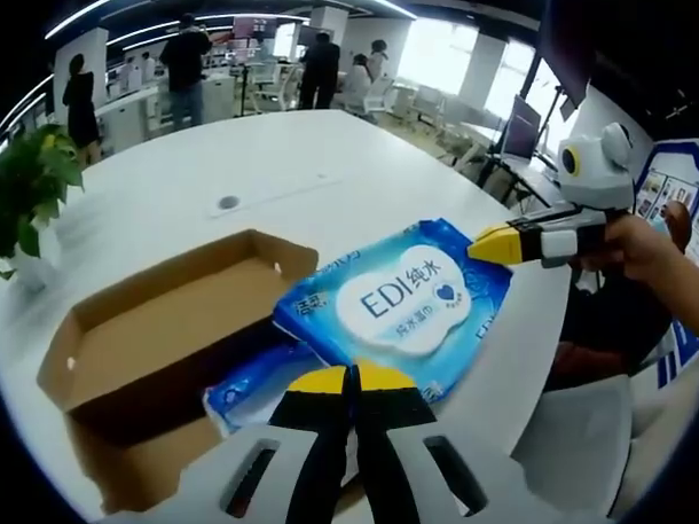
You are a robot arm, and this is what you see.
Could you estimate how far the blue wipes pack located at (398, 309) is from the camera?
Approximately 15.1 cm
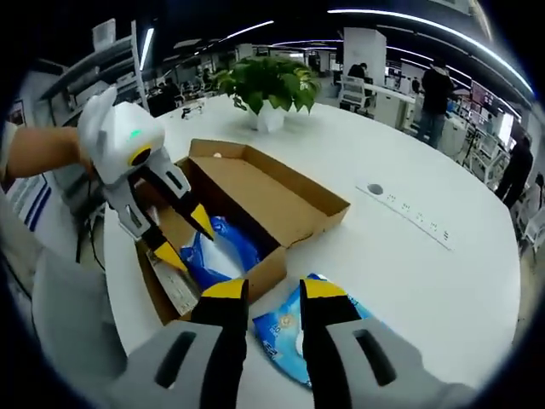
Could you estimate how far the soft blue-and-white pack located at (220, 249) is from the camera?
Approximately 22.4 cm
